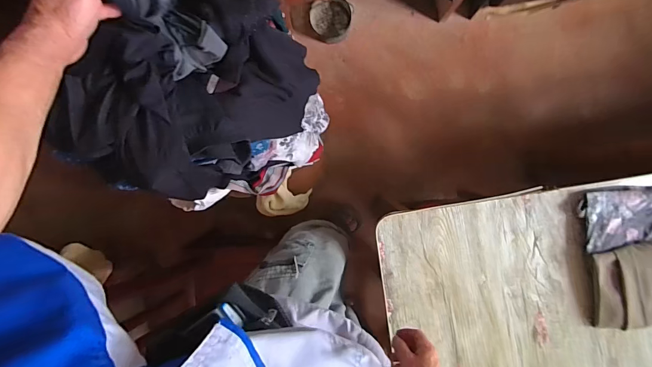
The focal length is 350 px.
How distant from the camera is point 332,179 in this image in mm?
1296

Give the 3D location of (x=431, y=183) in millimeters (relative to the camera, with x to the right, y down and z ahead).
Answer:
(383, 0, 1244)

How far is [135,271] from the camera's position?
1.221m

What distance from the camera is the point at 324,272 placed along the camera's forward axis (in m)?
0.653

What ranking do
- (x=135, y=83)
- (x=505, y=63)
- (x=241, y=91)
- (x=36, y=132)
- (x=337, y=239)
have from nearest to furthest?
(x=36, y=132)
(x=135, y=83)
(x=241, y=91)
(x=337, y=239)
(x=505, y=63)

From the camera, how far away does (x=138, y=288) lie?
46.00 inches

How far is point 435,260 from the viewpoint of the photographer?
0.709 metres

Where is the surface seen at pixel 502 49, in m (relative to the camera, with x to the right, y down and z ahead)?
(0.703, -0.531, 1.334)

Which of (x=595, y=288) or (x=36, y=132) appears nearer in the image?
(x=36, y=132)

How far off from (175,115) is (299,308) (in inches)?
14.90

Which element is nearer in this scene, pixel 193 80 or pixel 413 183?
pixel 193 80

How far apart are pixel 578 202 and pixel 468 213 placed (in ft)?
0.735

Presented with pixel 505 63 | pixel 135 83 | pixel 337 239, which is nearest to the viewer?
pixel 135 83

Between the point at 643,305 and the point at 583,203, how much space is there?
0.234 metres

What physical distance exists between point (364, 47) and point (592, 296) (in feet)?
3.347

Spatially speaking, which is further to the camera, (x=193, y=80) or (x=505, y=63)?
(x=505, y=63)

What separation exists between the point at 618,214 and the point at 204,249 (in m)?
1.046

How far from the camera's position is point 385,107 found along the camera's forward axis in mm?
1305

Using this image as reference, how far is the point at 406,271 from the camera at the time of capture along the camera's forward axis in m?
0.711

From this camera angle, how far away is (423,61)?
126.1 centimetres

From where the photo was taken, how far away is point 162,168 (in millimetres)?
631

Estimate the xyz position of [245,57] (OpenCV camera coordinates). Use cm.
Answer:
(-14.5, -23.3, 65.8)

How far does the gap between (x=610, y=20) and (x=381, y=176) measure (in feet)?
3.805
